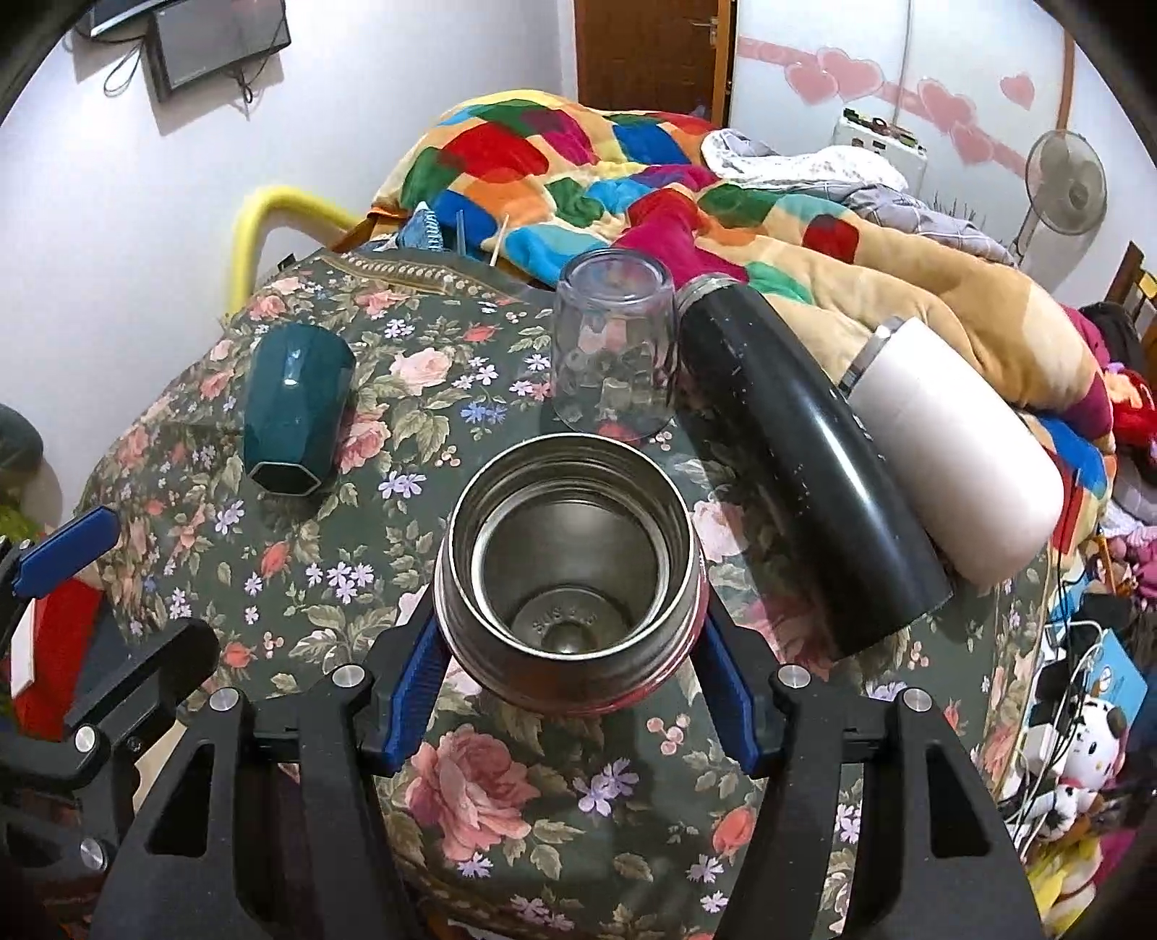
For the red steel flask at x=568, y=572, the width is 2 in.
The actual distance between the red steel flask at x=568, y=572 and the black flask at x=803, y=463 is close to 5 in.
